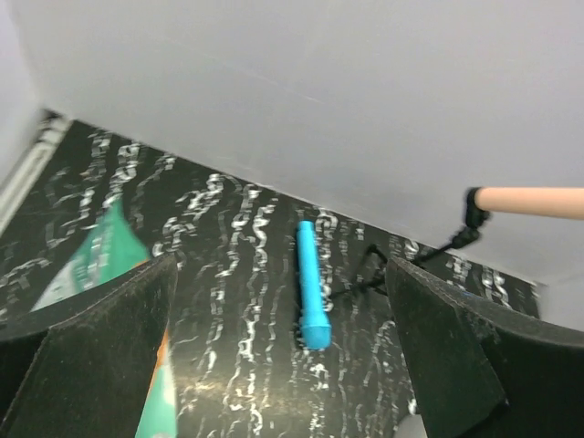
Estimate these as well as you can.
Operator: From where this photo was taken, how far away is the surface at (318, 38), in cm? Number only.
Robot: 45.5
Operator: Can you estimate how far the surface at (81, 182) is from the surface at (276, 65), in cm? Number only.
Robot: 37.5
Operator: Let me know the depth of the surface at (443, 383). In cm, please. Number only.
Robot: 9.7
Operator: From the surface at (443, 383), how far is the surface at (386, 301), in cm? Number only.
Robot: 64.4
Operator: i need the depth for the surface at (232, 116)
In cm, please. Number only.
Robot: 58.6
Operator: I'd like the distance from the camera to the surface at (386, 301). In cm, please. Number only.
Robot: 71.1
